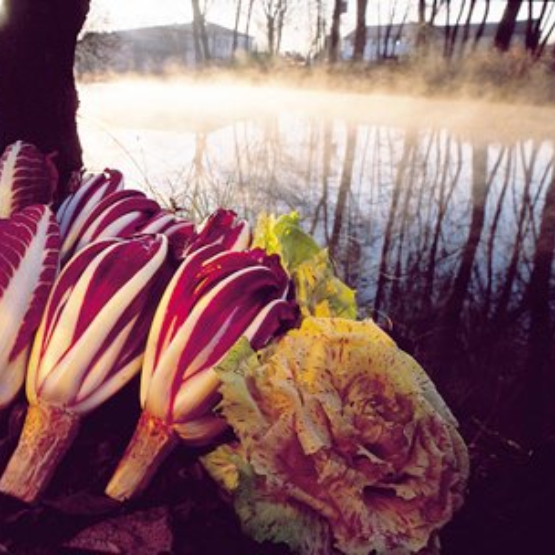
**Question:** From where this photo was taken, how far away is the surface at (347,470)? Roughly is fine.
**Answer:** approx. 57 cm

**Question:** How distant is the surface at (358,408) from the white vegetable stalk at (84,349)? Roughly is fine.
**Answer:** approx. 20 cm

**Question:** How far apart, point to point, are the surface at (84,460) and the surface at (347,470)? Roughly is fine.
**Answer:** approx. 20 cm

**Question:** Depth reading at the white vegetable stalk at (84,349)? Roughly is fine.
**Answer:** approx. 62 cm

